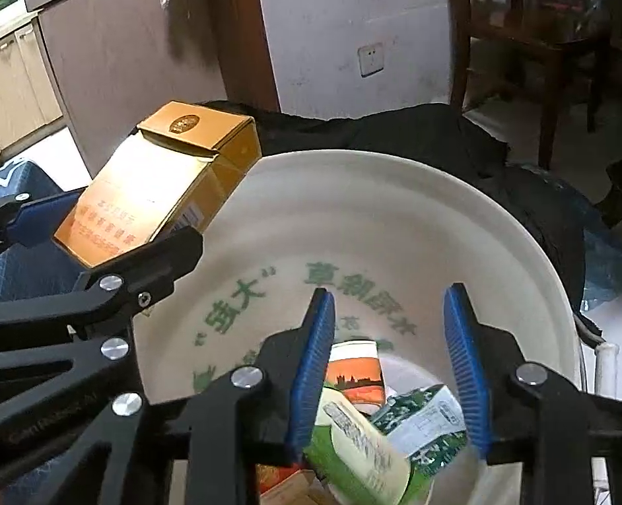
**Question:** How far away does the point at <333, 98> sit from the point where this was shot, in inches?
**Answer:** The camera is 44.0 in from the point at <333, 98>.

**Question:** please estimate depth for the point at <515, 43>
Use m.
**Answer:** It's about 0.926 m away.

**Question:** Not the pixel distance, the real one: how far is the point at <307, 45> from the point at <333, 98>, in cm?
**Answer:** 18.8 cm or so.

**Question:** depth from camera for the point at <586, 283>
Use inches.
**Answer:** Around 27.4 in.

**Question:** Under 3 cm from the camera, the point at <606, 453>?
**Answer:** no

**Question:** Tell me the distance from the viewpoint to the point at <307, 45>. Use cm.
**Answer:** About 97.9 cm.

